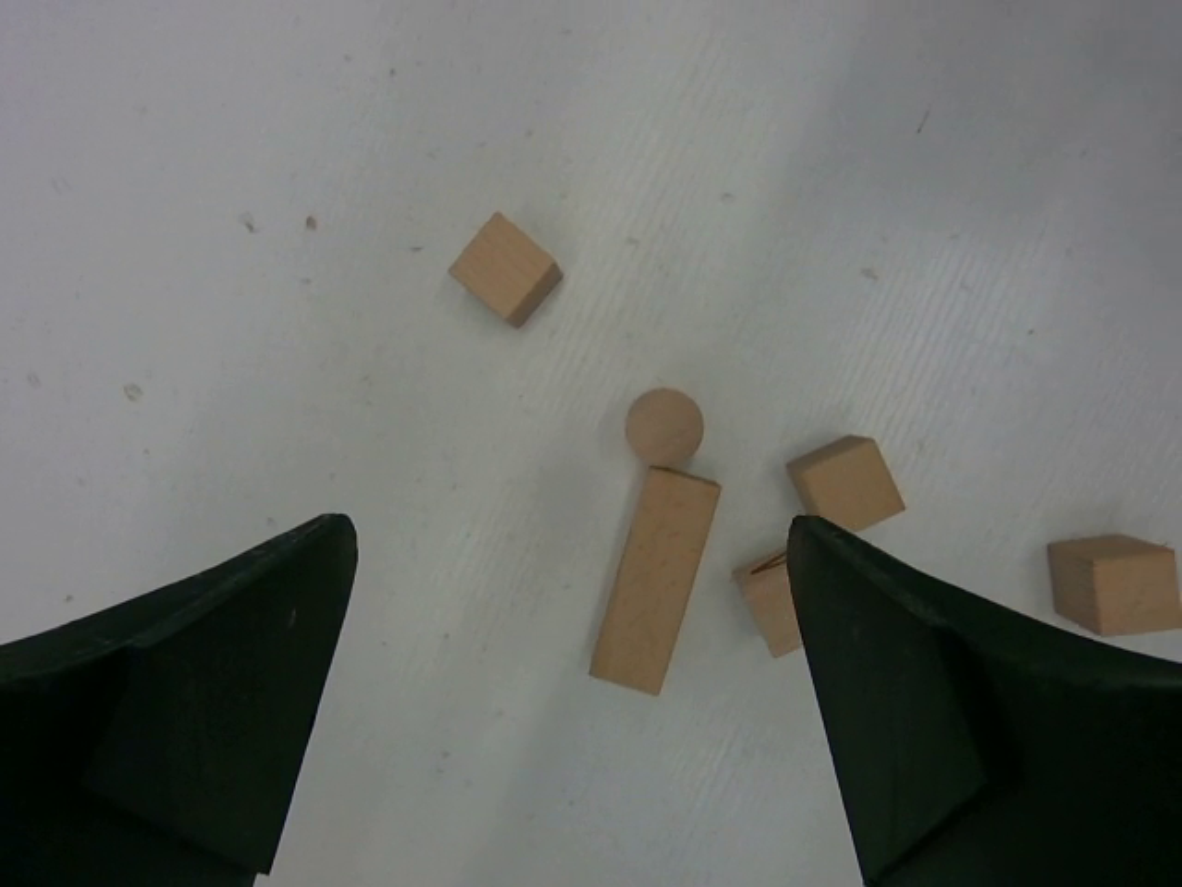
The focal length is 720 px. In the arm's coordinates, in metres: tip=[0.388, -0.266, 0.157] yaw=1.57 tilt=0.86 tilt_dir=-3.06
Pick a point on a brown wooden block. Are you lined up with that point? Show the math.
Brown wooden block: at (675, 509)
Spot straight below the gripper: (612, 511)
Error right in the image ~ 0.026 m
Error up in the image ~ 0.002 m
Image right, in the arm's axes = (cos(yaw), sin(yaw)) = (cos(1.57), sin(1.57)) = (0.001, 1.000)
Image up, in the arm's axes = (-sin(yaw), cos(yaw)) = (-1.000, 0.001)
Move = error right * image right + error up * image up = 0.026 * (0.001, 1.000) + 0.002 * (-1.000, 0.001) = (-0.002, 0.026) m
New position = tip + move = (0.388, -0.266) + (-0.002, 0.026) = (0.386, -0.240) m
Distance to move = sqrt((-0.002)**2 + 0.026**2) = 0.026 m
Lined up (within 0.02 m)? 0.026 >= 0.02, so no
